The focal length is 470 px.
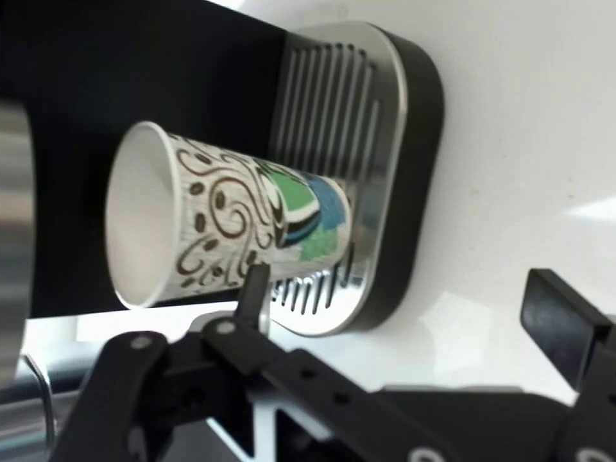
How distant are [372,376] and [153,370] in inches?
9.08

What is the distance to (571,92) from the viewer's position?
220mm

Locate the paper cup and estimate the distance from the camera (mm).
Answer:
(240, 215), 212 mm

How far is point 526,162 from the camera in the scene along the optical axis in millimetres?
235

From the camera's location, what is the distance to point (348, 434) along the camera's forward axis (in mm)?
73

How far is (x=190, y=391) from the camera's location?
4.47 inches

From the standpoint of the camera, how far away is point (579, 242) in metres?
0.215

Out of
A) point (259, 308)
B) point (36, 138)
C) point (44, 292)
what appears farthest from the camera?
point (44, 292)

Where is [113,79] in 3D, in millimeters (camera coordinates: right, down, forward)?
(-108, -84, 261)

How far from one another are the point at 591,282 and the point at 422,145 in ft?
0.353

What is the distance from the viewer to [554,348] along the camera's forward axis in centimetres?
14.0

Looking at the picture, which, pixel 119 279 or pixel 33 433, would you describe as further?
pixel 33 433

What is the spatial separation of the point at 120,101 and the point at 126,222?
0.235 ft

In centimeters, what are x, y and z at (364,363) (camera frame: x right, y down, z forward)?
(3.8, 8.8, 31.2)

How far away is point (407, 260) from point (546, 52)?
12.8 centimetres

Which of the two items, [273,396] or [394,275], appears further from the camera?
[394,275]

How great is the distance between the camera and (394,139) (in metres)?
0.250

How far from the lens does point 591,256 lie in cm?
21.1
